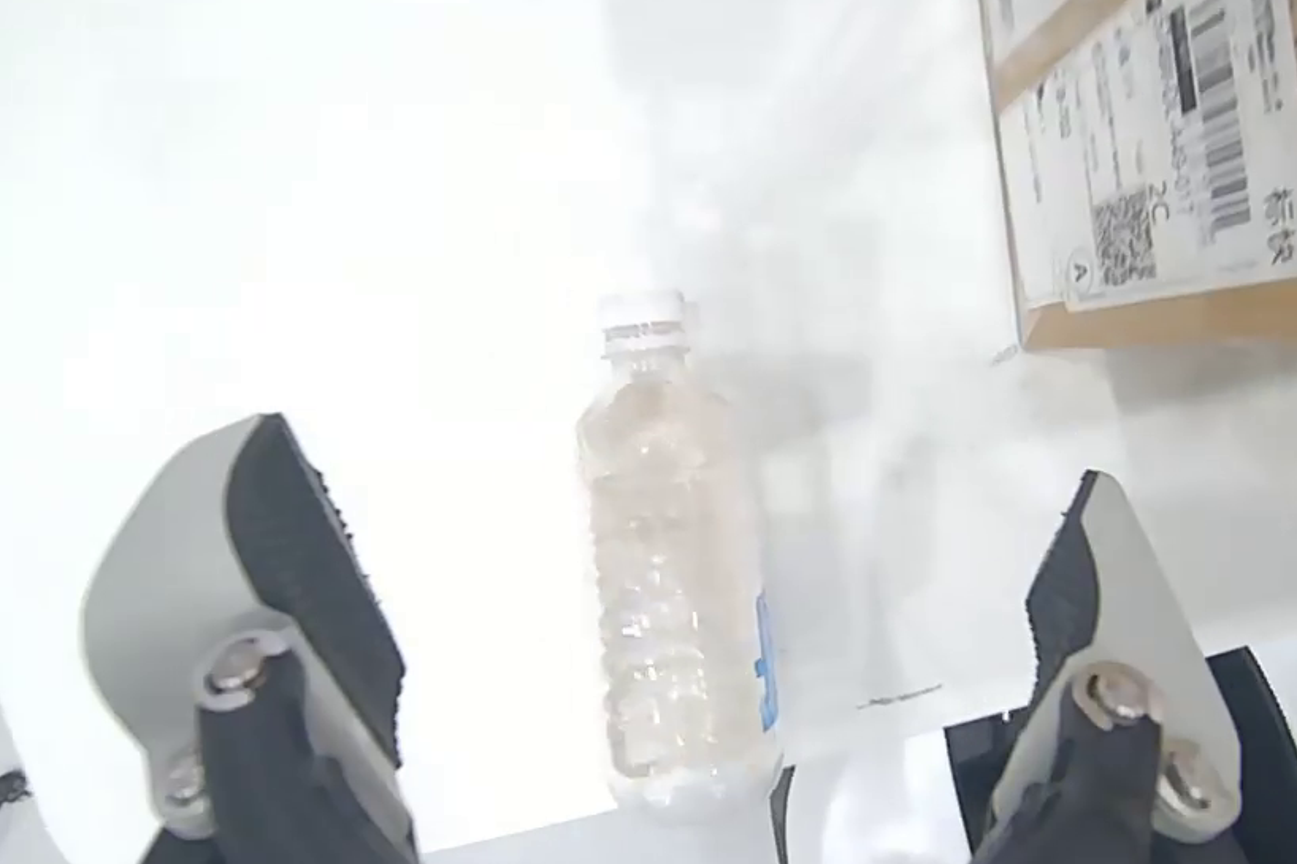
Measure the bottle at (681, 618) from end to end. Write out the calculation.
True size ≈ 17.2 cm
Opposite edges: (650, 294), (700, 816)
Apparent size = √((700 − 650)² + (816 − 294)²) = 524 px
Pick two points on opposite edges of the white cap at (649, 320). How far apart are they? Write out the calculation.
True size ≈ 2.8 cm
Opposite edges: (601, 328), (685, 315)
Apparent size = √((685 − 601)² + (328 − 315)²) = 85 px
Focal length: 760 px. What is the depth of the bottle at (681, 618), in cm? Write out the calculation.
Distance from the camera = focal length × true size / apparent size = 760 × 17.2 / 524 = 24.9 cm
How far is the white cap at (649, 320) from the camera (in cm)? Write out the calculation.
Distance from the camera = focal length × true size / apparent size = 760 × 2.8 / 85 = 25.0 cm
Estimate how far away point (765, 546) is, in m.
0.309
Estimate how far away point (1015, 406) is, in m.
0.310
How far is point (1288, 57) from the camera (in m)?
0.155
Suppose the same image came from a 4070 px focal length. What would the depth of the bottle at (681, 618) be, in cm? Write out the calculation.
Distance from the camera = focal length × true size / apparent size = 4070 × 17.2 / 524 = 133.6 cm
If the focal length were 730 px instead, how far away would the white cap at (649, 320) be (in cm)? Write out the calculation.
Distance from the camera = focal length × true size / apparent size = 730 × 2.8 / 85 = 24.0 cm
